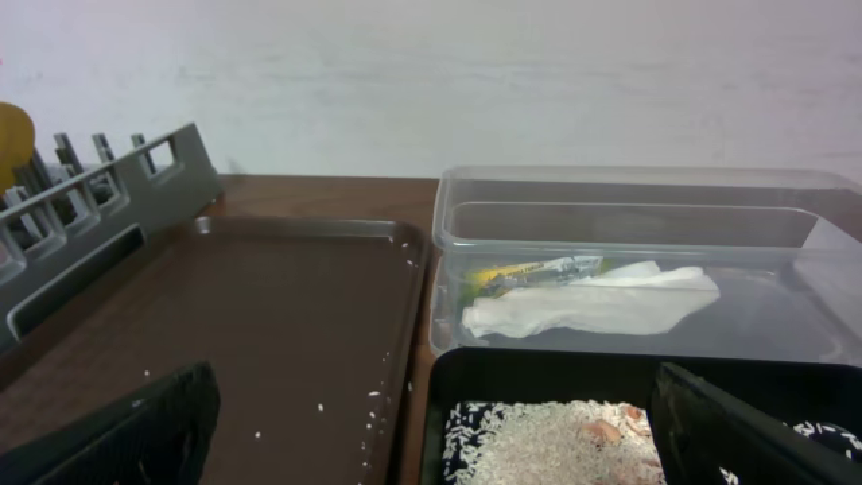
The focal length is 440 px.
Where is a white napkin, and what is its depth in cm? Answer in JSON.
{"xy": [636, 301], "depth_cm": 33.9}
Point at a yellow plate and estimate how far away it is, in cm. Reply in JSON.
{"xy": [24, 142], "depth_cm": 45.3}
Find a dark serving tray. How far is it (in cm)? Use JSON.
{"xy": [271, 297], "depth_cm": 39.2}
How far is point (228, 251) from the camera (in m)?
0.46
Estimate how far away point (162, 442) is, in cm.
7.8
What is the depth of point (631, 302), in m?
0.34
